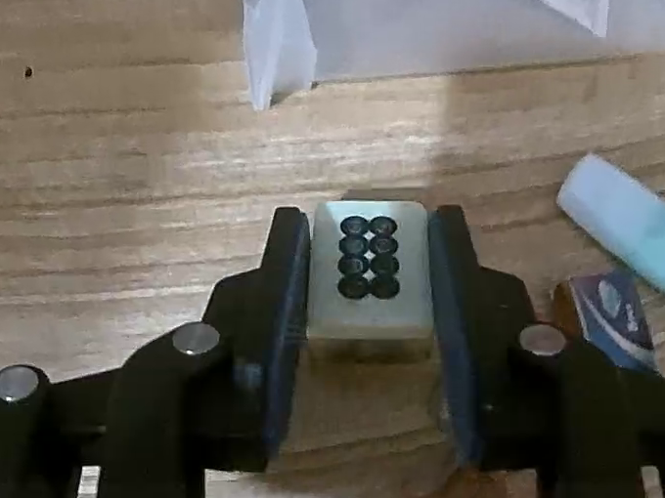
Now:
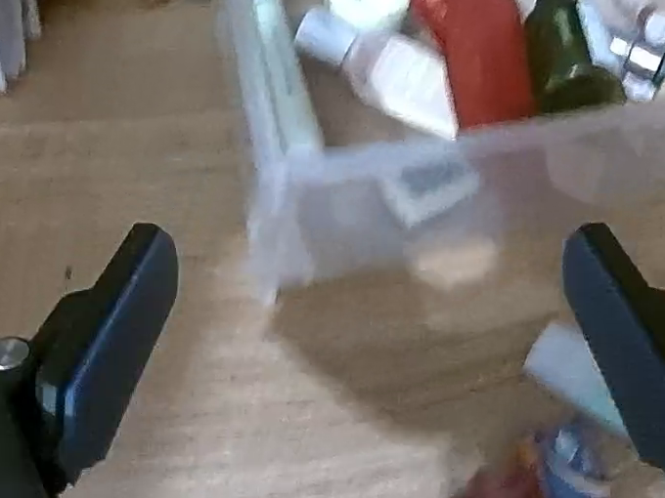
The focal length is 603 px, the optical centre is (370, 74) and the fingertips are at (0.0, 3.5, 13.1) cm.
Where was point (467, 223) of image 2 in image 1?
[496, 24]
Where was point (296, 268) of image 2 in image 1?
[297, 59]
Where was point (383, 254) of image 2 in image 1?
[395, 58]
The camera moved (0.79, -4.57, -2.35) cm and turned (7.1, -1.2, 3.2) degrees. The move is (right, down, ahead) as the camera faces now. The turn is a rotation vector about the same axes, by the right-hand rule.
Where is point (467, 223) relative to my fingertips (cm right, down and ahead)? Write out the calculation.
Match in image 1: (496, 24)
Lens distortion: small
Corrected for the turn = (496, 24) rotated by (-7.1, 1.2, -3.2) degrees = (508, 91)
Shift in y = 91 - 223 = -132 px
Pixels from centre = 91 - 74 = 17 px
Depth = (focal length · move down - pixels from centre · move ahead) / shift = (603 · (-4.57) - 17 · (-2.35)) / (-132) = (-2755.71 - (-39.95)) / (-132) = -2715.76 / (-132) = 20.6 cm
Right of the camera = (x - centre x) · depth / focal length = (467 - 370) · 20.6 / 603 = 3.3 cm
Down from the camera = (y - centre y) · depth / focal length = (223 - 74) · 20.6 / 603 = 5.1 cm
Offset = (right, down, depth) - fingertips = (3.3, 5.1, 20.6) - (0.0, 3.5, 13.1) = (3.3, 1.6, 7.5) cm
Between the fingers? no
